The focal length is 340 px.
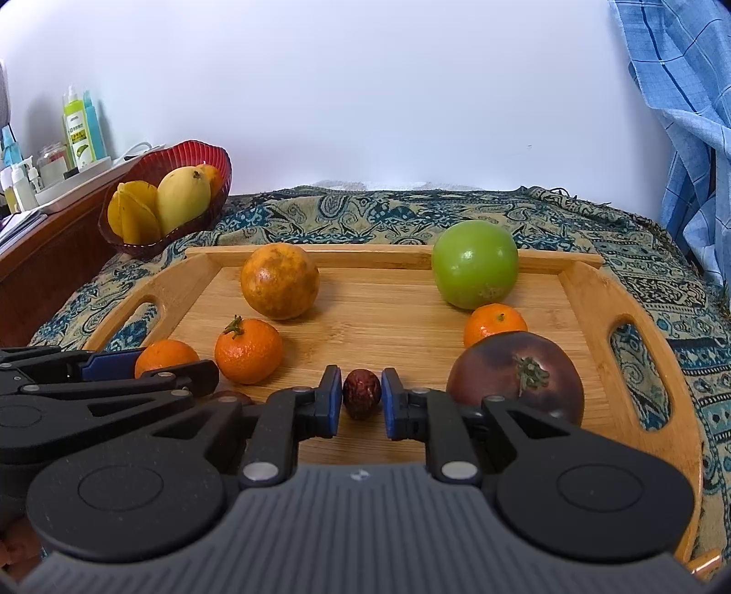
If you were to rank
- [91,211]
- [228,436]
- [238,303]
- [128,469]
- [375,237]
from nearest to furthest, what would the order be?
[128,469] → [228,436] → [238,303] → [375,237] → [91,211]

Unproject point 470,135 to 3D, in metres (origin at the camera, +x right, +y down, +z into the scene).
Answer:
(0.177, -0.256, 0.499)

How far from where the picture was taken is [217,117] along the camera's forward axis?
0.545 m

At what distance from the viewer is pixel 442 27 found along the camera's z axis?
403 millimetres

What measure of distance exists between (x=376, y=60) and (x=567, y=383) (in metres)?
0.531

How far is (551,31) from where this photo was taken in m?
0.361

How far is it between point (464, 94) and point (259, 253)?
44.4 centimetres

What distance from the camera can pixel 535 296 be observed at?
0.752 feet

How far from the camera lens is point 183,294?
0.847 ft

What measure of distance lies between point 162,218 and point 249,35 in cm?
36.7

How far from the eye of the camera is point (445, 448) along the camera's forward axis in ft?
0.214

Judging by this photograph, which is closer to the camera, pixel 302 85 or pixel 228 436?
pixel 228 436

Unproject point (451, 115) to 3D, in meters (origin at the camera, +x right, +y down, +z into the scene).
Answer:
(0.145, -0.285, 0.487)

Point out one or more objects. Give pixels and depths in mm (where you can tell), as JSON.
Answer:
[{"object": "leafed mandarin", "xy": [249, 350], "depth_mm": 176}, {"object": "wooden tray", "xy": [379, 252], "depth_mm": 268}, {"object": "small dark red date", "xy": [362, 392], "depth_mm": 151}, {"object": "dark purple fruit", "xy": [516, 379], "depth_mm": 122}, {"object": "small mandarin", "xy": [495, 325]}, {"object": "green apple", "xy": [475, 265], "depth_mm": 196}]

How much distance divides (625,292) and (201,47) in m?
0.718

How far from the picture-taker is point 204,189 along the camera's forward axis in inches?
15.10

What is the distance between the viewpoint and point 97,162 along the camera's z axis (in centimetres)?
44.1

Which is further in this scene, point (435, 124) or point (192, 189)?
point (435, 124)
